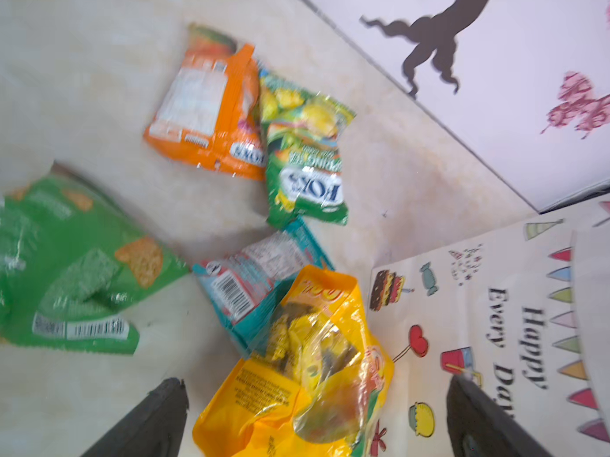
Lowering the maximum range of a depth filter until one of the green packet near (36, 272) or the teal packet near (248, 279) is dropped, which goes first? the teal packet
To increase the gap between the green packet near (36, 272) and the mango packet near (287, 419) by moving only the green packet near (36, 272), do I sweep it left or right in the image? left
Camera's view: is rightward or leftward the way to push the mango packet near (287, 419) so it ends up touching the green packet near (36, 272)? leftward
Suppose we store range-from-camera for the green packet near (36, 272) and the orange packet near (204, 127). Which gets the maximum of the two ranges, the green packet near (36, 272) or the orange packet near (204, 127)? the orange packet
